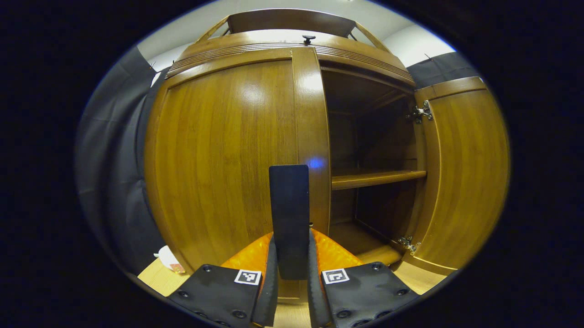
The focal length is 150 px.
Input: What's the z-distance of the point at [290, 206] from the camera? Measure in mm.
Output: Somewhere near 117 mm.
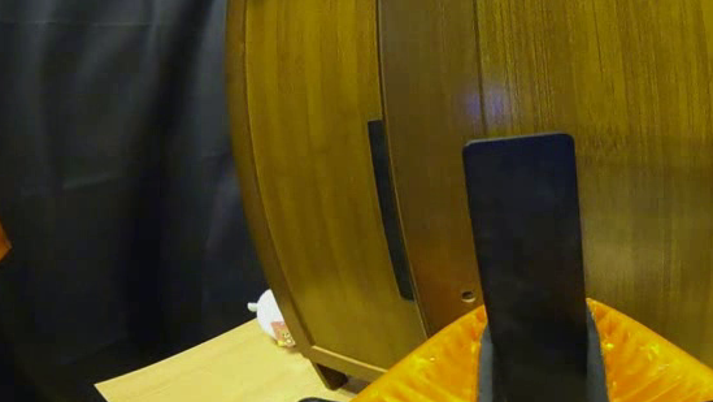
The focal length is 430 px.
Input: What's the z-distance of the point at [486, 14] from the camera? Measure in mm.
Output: Somewhere near 158 mm.
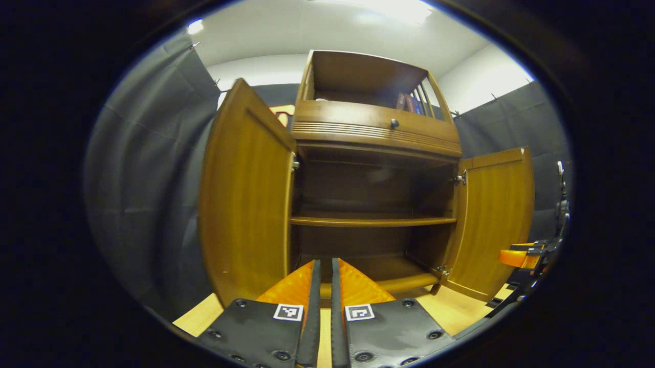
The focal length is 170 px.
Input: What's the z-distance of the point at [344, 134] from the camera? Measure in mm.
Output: Somewhere near 425 mm.
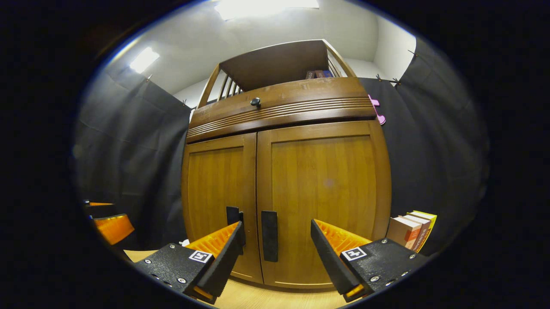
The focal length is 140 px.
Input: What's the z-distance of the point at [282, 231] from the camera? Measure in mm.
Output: Somewhere near 264 mm.
